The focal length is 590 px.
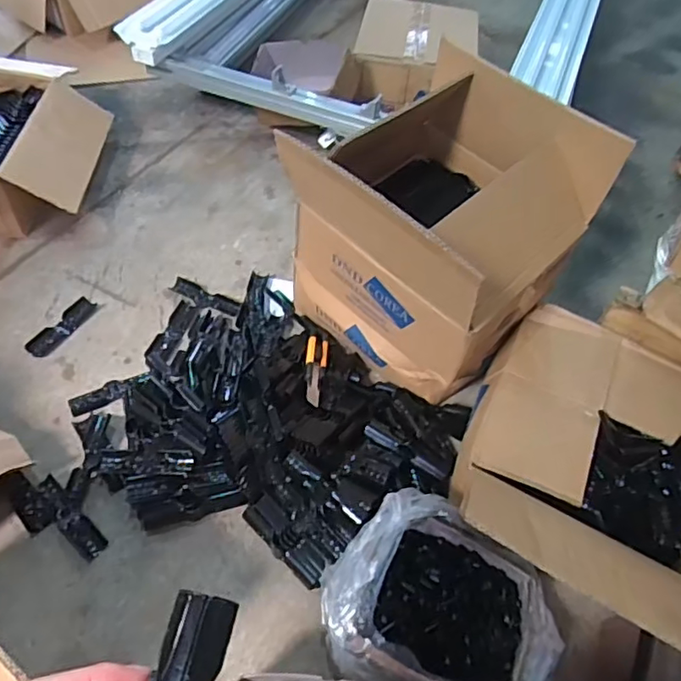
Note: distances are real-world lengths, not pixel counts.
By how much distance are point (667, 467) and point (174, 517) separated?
64.5cm

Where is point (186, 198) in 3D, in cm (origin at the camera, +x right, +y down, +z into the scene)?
(-30.7, -28.3, 118.7)

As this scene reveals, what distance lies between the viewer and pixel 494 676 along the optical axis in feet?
2.17

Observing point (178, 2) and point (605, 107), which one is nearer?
point (178, 2)

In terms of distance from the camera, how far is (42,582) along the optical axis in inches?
28.94

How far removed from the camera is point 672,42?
64.82 inches

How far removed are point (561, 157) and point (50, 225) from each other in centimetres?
87.0

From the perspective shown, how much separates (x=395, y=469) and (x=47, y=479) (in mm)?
467

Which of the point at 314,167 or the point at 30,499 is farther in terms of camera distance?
the point at 30,499

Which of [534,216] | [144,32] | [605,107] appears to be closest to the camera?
[534,216]

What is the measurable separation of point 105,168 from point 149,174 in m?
0.09

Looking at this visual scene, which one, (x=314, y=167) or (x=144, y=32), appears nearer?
(x=314, y=167)

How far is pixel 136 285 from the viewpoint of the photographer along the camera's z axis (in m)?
1.04

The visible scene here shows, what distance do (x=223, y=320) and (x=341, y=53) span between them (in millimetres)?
636

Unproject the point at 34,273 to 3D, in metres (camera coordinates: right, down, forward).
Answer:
(-0.531, -0.117, 1.031)

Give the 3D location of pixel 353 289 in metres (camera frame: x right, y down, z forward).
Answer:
(0.019, -0.072, 0.839)

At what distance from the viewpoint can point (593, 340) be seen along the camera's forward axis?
0.87 m

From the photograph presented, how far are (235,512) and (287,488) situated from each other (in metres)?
0.08

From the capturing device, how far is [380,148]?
0.94 meters

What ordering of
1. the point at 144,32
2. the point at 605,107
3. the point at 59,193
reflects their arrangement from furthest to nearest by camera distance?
1. the point at 605,107
2. the point at 144,32
3. the point at 59,193

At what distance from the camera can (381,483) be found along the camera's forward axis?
78.9 cm

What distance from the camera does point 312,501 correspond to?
78.4cm

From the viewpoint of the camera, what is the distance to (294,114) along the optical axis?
1.24m
